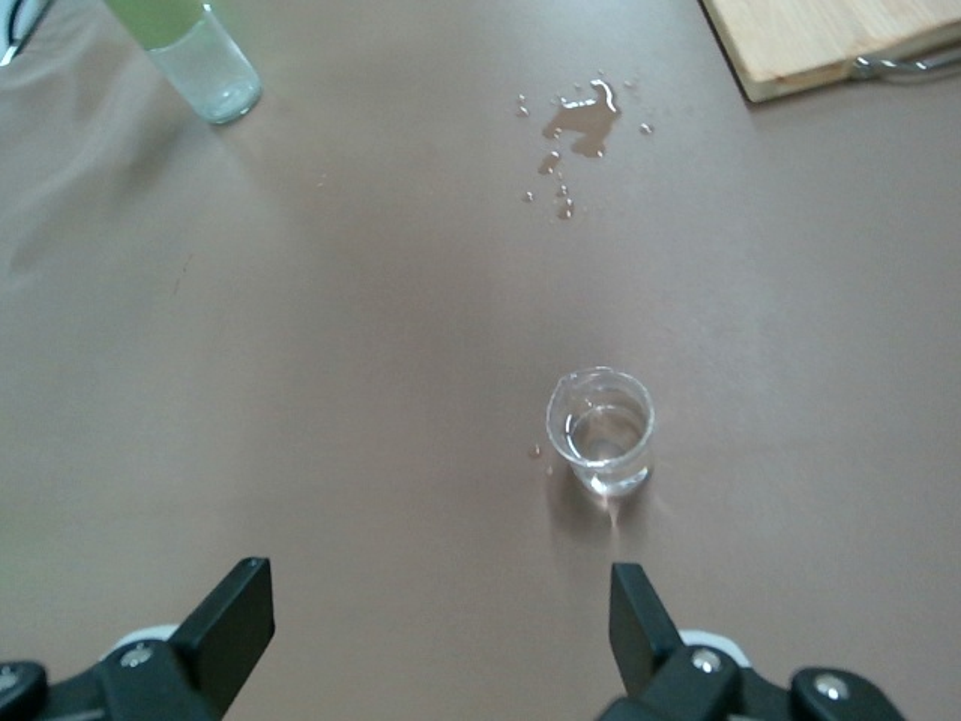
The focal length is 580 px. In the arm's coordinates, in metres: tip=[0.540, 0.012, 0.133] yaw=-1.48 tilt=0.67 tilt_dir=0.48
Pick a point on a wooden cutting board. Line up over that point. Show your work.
Wooden cutting board: pixel (789, 45)
Going straight down, the gripper lands at: (546, 617)
Error right in the image ≈ 0.192 m
Error up in the image ≈ 0.343 m
Image right, in the arm's axes = (cos(yaw), sin(yaw)) = (cos(-1.48), sin(-1.48)) = (0.091, -0.996)
Image up, in the arm's axes = (-sin(yaw), cos(yaw)) = (0.996, 0.091)
Move = error right * image right + error up * image up = 0.192 * (0.091, -0.996) + 0.343 * (0.996, 0.091) = (0.359, -0.160) m
Goal = tip + move = (0.540, 0.012) + (0.359, -0.160) = (0.899, -0.148) m
Distance to move = sqrt(0.359^2 + (-0.160)^2) = 0.393 m
Already lined up (within 0.02 m)? 0.393 >= 0.02, so no
